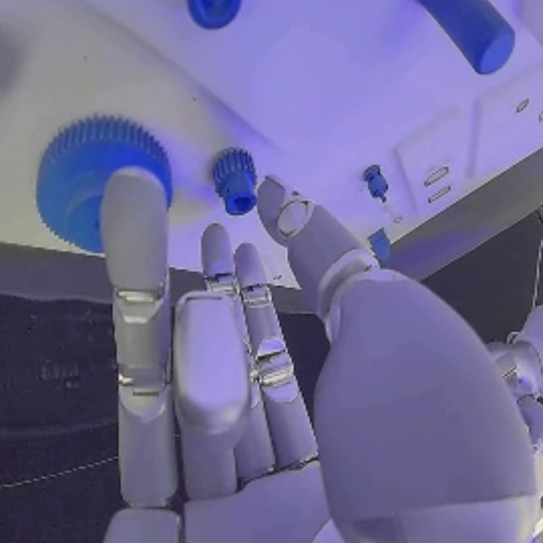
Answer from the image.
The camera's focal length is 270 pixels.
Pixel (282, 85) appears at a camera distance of four inches.
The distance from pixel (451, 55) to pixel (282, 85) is four inches.
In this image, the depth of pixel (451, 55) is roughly four inches.
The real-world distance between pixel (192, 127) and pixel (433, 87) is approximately five inches.
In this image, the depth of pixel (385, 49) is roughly four inches.
